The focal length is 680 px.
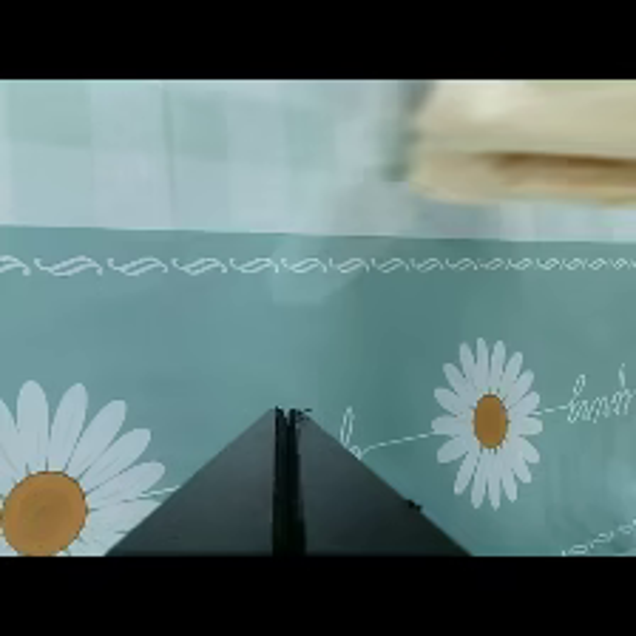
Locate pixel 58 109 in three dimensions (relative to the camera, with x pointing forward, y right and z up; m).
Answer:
(0.325, -0.113, 0.105)

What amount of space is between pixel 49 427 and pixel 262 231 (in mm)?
157

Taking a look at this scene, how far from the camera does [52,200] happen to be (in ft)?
1.051

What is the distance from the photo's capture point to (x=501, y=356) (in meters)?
0.496

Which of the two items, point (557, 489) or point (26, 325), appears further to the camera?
point (557, 489)

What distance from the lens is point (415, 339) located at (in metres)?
0.449

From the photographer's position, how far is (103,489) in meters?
0.323

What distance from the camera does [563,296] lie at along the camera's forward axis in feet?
1.790

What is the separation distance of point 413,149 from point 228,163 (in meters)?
0.146

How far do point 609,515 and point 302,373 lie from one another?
32.3cm

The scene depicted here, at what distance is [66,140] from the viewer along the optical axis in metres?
0.326

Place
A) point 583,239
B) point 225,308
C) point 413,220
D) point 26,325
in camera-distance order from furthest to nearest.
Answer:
point 583,239, point 413,220, point 225,308, point 26,325

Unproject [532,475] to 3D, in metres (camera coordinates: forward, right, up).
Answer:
(0.505, 0.175, -0.109)

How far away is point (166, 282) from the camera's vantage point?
0.351 m

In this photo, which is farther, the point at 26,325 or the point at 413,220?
the point at 413,220

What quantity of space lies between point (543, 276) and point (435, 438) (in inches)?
6.77

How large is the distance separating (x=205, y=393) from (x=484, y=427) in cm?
21.9

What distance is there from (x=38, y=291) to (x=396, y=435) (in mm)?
232

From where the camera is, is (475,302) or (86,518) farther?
(475,302)

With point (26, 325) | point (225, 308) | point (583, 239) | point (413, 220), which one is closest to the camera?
point (26, 325)

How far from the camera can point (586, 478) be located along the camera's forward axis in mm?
543

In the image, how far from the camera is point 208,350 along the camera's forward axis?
0.362 m

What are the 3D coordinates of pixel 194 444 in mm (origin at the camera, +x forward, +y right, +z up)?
(352, -53, -60)
